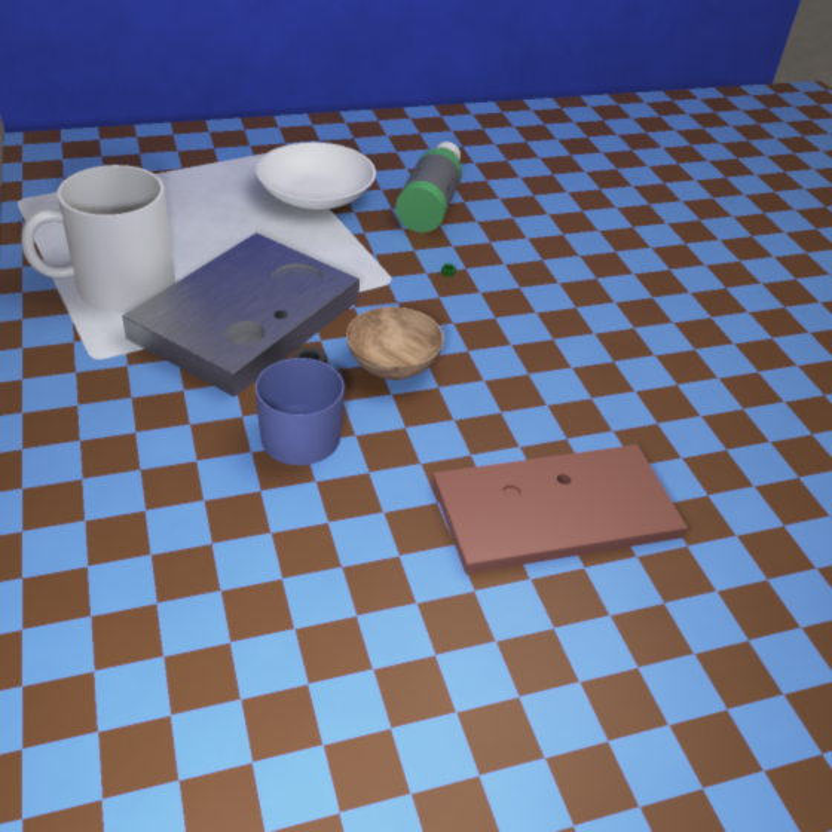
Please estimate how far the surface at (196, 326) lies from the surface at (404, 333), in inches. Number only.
7.0

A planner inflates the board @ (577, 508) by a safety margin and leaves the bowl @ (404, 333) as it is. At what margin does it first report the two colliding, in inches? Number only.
4.0

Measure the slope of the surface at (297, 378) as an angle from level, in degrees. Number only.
89

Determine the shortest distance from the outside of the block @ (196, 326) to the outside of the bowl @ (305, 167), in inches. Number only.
2.7

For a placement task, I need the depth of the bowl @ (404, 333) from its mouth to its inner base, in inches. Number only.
1.2

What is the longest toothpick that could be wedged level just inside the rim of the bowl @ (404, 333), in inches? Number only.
3.1

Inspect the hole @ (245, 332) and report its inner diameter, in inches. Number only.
1.3

